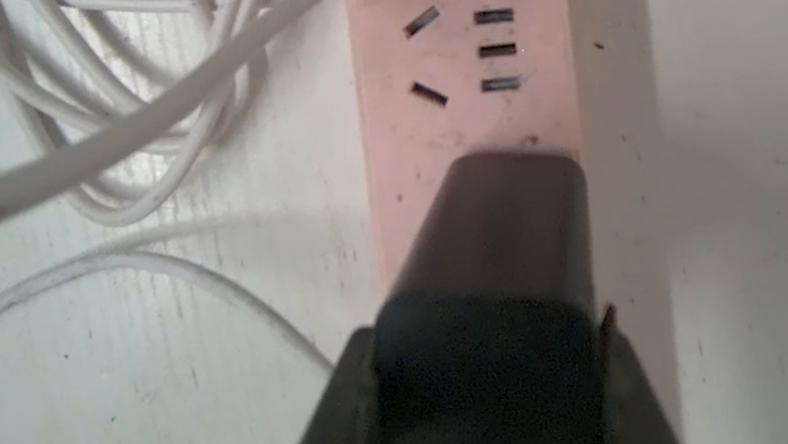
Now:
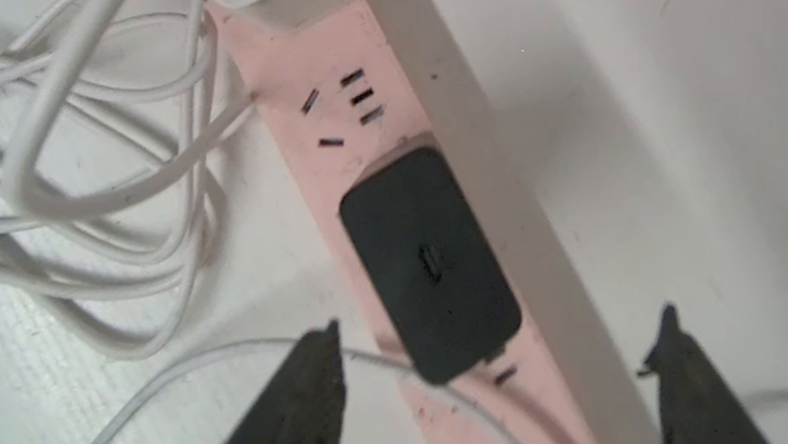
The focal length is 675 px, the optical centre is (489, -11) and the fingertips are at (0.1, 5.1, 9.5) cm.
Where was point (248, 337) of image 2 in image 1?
[240, 283]
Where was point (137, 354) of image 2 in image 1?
[104, 210]
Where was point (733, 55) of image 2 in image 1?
out of view
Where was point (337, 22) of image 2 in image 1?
out of view
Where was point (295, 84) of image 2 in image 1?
out of view
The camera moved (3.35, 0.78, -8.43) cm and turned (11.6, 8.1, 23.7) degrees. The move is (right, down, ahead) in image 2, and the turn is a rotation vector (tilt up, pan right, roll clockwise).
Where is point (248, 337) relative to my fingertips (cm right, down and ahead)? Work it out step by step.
Match in image 1: (240, 283)
Lens distortion: small
Corrected for the turn = (240, 283) rotated by (-11.6, -8.1, -23.7) degrees = (286, 601)
Parallax in y = 601 − 337 = 264 px
Pixels from centre = 601 − (-11) = 612 px
Depth = (focal length × move down − pixels from centre × move ahead) ÷ parallax = (675 × 0.78 − 612 × (-8.43)) ÷ 264 = (526.5 − (-5159.16)) ÷ 264 = 5685.66 ÷ 264 = 21.5 cm
Right of the camera ≈ -7.8 cm
Down from the camera ≈ 10.4 cm
From the fingertips = (right, down, depth) − fingertips = (-7.8, 10.4, 21.5) − (0.1, 5.1, 9.5) = (-7.9, 5.3, 12.0) cm
Is that point where the fingertips would close? no
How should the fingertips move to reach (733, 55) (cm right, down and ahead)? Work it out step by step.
Match in image 1: out of view, so can't triangulate
Depth ≈ 25.7 cm
Right of the camera = (x − centre x) × depth ÷ focal length = (733 − 489) × 25.7 ÷ 675 = 9.3 cm
Down from the camera = (y − centre y) × depth ÷ focal length = (55 − (-11)) × 25.7 ÷ 675 = 2.5 cm
From the fingertips = (right, down, depth) − fingertips = (9.3, 2.5, 25.7) − (0.1, 5.1, 9.5) = (9.2, -2.6, 16.2) cm
Is that point where the fingertips would close? no
